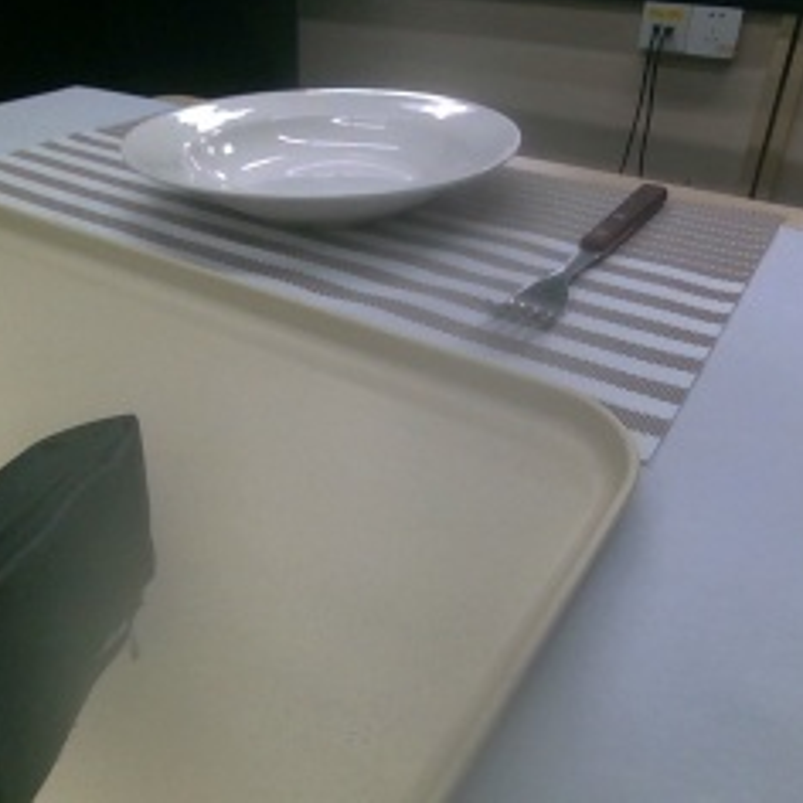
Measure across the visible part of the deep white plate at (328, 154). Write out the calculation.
True span ≈ 19.0 cm
Opposite edges: (127, 156), (508, 156)
Span in the image = 508 − 127 = 381 px
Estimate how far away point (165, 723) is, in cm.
14.9
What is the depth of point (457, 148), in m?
0.42
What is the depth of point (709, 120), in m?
1.41
